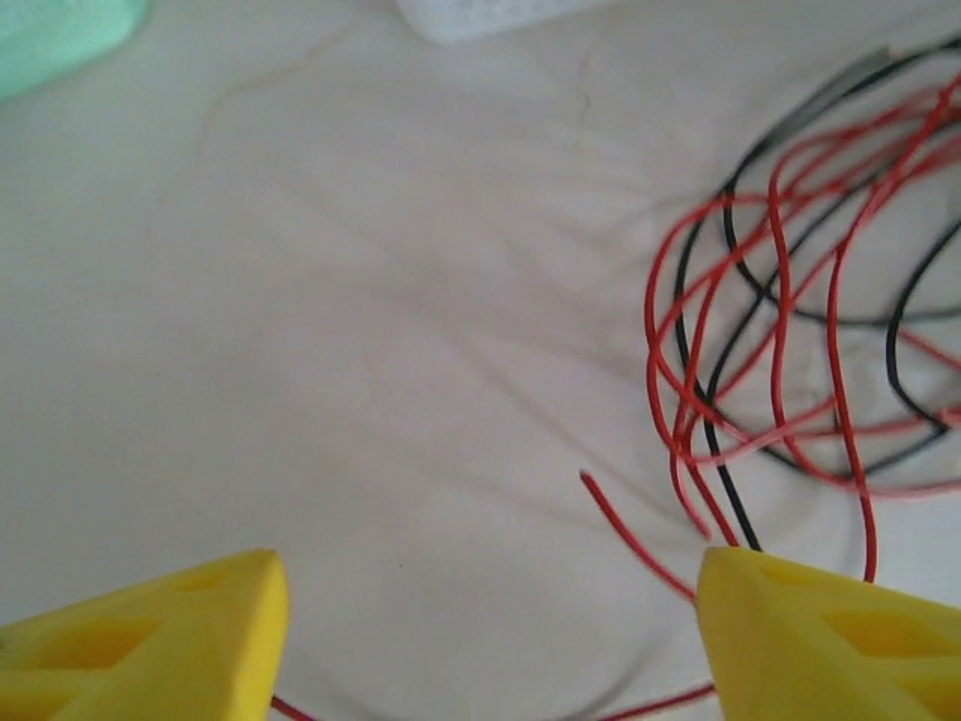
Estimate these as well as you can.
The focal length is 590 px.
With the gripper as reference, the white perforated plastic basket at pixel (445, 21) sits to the left.
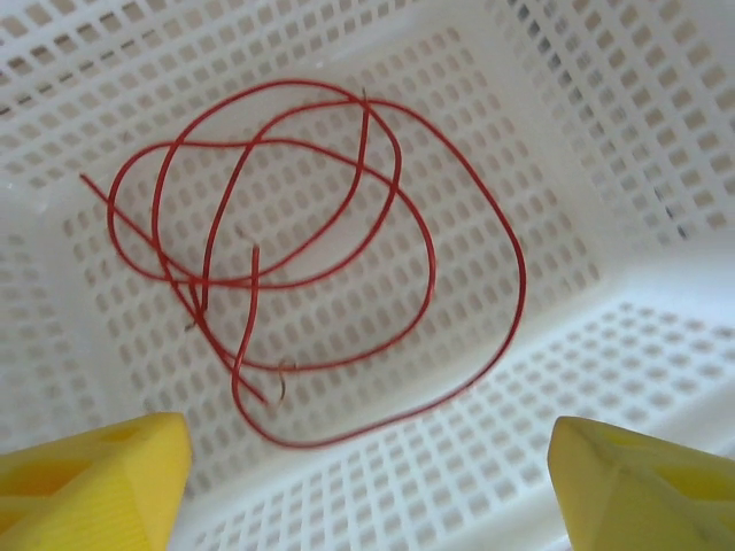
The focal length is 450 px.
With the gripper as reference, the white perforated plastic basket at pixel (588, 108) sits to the right.
